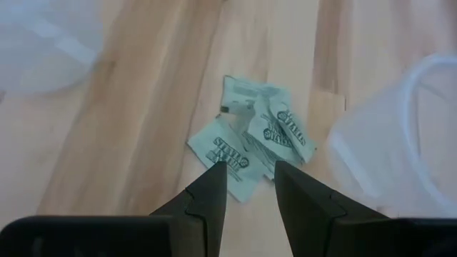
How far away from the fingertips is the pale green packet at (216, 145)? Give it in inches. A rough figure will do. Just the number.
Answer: 3
